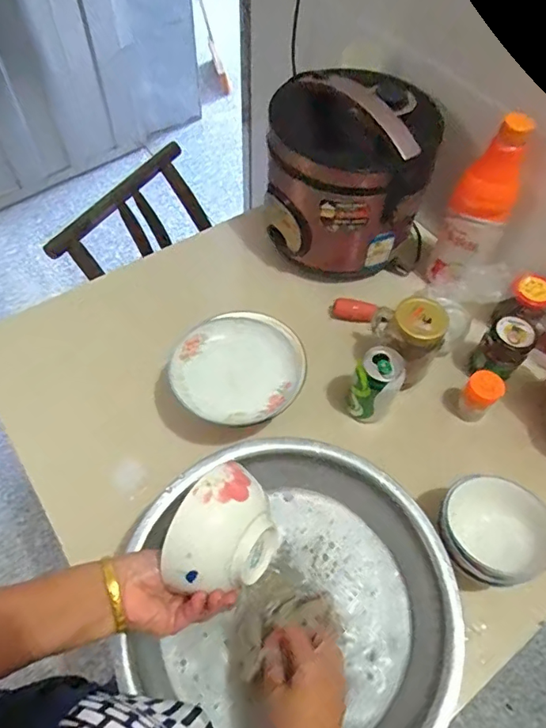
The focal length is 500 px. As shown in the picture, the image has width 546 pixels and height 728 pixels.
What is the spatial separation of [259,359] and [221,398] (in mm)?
78

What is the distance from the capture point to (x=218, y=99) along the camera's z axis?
242.5 cm

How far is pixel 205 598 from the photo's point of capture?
0.422 metres

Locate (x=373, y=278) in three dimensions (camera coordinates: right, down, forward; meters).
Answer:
(0.178, -0.152, 0.891)

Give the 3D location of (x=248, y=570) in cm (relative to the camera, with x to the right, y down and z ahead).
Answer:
(-2.1, 17.9, 43.6)

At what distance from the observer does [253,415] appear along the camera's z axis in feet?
2.142

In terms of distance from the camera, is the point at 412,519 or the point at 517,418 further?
the point at 517,418

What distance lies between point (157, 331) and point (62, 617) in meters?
0.622

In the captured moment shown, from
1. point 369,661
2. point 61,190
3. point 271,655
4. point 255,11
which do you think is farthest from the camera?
point 61,190

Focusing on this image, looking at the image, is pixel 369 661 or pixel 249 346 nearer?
pixel 369 661

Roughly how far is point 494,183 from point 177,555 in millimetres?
642

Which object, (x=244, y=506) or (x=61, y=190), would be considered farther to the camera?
(x=61, y=190)

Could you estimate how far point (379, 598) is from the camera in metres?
0.579

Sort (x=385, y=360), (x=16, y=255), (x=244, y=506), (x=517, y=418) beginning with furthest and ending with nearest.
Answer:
(x=16, y=255) → (x=517, y=418) → (x=385, y=360) → (x=244, y=506)

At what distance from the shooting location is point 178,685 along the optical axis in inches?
21.09

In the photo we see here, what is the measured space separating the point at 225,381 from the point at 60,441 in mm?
404

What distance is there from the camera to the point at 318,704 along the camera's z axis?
0.413 m

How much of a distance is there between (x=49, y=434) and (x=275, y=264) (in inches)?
19.75

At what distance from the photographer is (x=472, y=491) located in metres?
0.628

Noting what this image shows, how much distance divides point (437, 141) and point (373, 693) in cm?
69.5

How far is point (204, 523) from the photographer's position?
0.414m

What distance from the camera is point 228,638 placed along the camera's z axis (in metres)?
0.558

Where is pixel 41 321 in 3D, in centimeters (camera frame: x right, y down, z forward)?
(-39.4, -7.2, 85.7)
